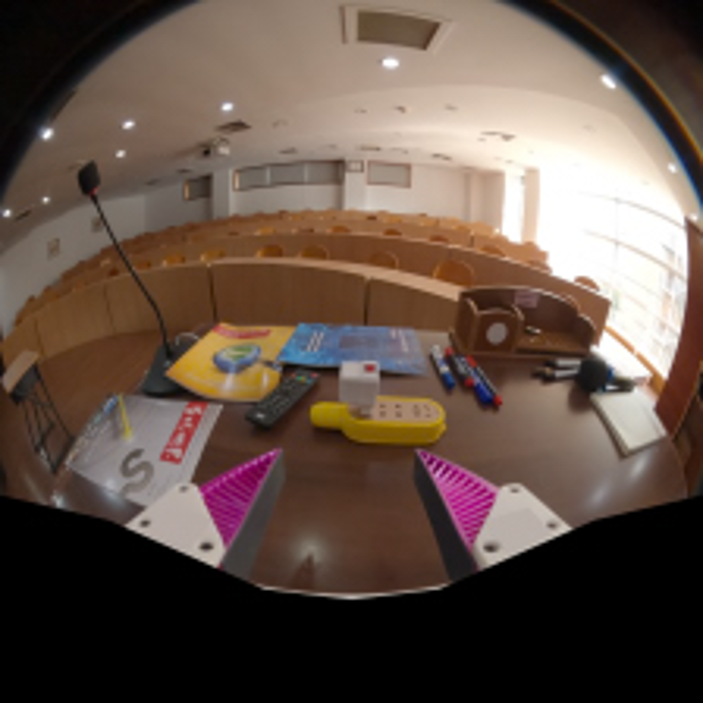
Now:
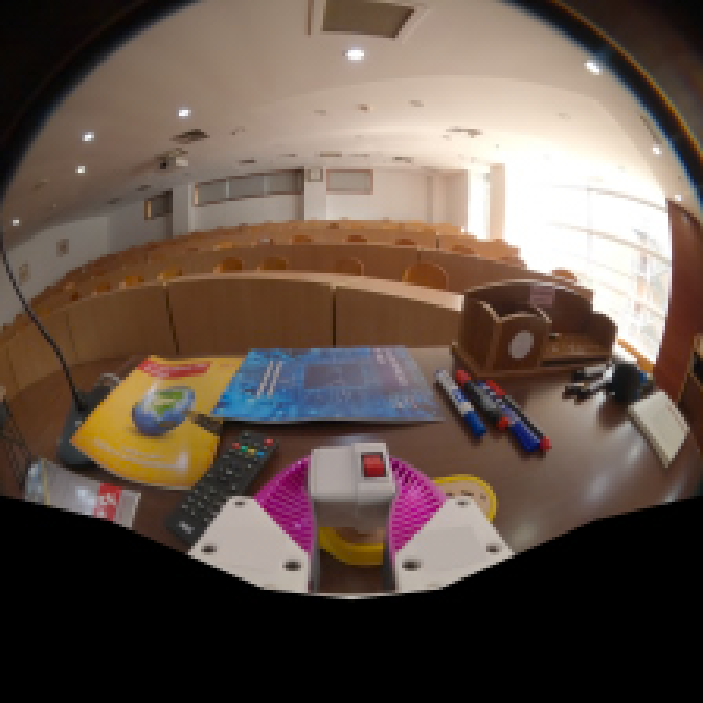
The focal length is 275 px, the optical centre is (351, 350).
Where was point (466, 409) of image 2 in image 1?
[443, 370]
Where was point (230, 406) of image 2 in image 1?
[289, 356]
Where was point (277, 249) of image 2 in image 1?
[317, 238]
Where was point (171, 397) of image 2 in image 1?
[242, 350]
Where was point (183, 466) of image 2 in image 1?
[255, 388]
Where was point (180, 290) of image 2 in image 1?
[223, 271]
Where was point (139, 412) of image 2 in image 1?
[219, 358]
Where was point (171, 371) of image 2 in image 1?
[239, 334]
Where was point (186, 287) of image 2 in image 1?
[230, 269]
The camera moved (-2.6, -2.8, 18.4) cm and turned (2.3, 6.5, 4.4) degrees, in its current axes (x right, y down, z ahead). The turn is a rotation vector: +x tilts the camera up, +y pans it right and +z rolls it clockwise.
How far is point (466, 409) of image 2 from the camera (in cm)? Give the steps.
Same point in image 1: (443, 370)
Lens distortion: too large to triangulate
Depth by eye: about 31.5 cm
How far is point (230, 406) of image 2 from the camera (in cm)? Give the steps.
Same point in image 1: (289, 356)
Lens distortion: too large to triangulate
Depth by eye: about 31.4 cm
